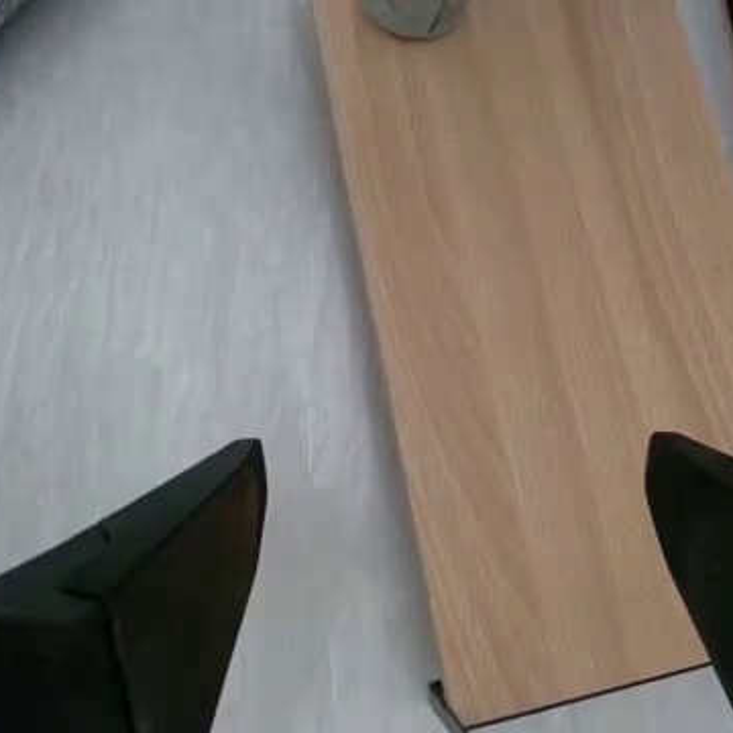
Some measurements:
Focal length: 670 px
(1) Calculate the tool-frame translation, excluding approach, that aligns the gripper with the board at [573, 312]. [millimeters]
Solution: right by 72 millimeters; down by 30 millimeters
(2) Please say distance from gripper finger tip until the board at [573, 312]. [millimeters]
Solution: 220 millimeters
